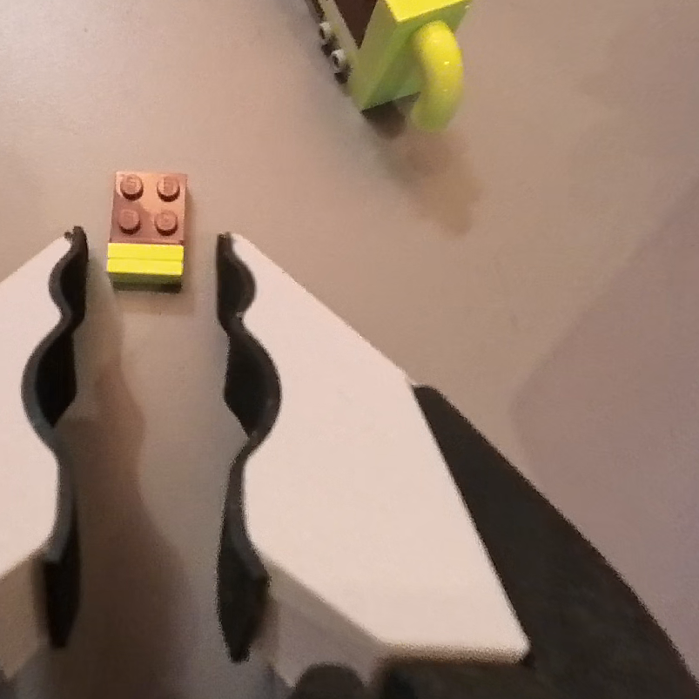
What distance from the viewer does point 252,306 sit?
10.7 centimetres

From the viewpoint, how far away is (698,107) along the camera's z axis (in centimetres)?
18.5

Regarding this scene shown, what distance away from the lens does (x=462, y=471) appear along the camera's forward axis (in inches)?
3.48

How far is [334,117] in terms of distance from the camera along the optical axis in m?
0.17

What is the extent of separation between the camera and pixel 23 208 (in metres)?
0.14
